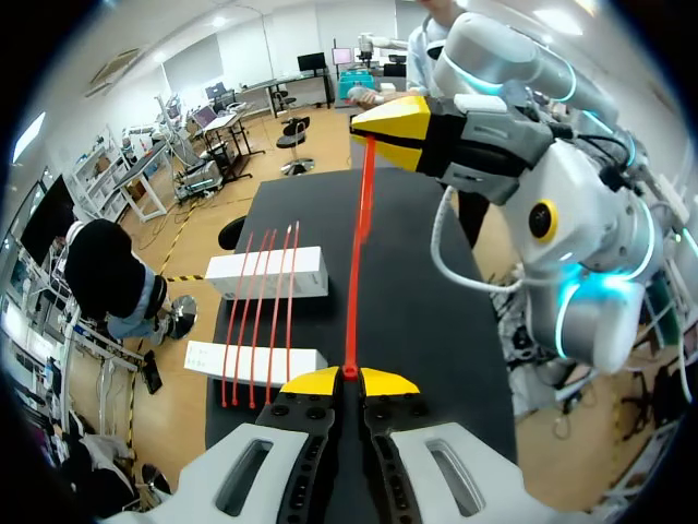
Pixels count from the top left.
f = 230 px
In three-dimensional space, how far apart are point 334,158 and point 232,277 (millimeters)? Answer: 2310 millimeters
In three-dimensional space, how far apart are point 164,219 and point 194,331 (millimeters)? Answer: 1826 millimeters
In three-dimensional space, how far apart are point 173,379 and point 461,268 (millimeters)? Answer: 1819 millimeters
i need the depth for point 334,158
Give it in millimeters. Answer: 2387 millimeters
